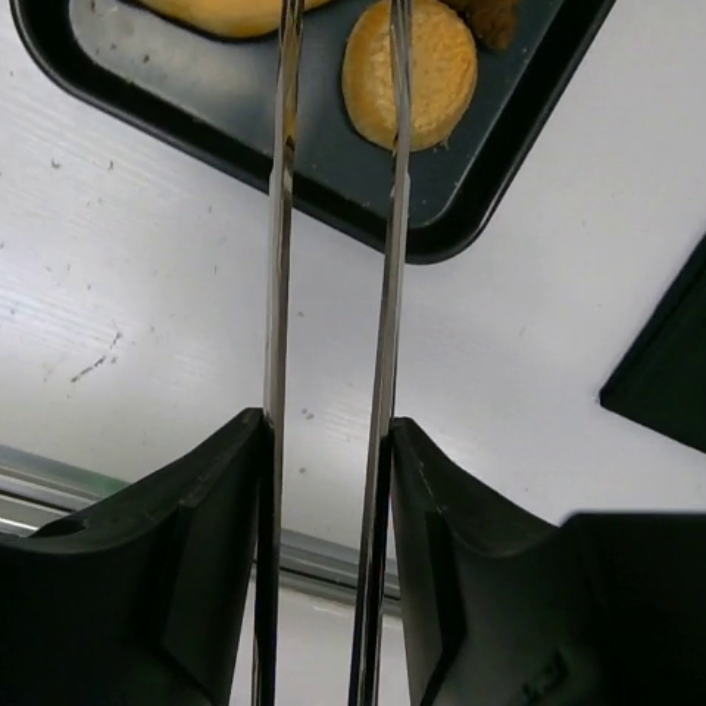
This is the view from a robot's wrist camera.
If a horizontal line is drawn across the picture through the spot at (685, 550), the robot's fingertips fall above it.
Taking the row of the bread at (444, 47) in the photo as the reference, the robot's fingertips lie below it.
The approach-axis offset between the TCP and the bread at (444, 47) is 7.3 inches.
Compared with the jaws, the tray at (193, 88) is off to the left.
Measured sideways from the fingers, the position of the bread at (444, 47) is 1.9 inches to the right.
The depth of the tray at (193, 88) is 10.9 inches.
